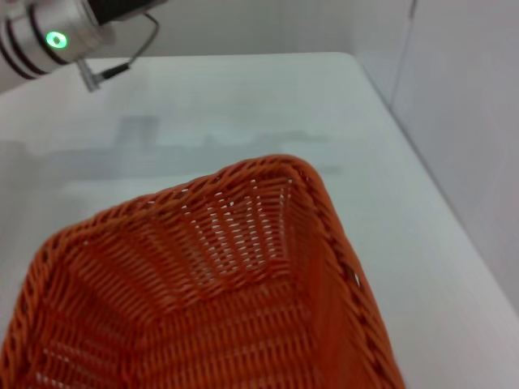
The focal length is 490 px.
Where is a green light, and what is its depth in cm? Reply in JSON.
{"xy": [57, 40], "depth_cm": 45.4}
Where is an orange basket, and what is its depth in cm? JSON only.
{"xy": [222, 279], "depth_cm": 44.4}
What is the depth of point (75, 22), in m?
0.449
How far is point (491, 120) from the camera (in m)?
0.436
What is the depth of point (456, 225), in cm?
50.3
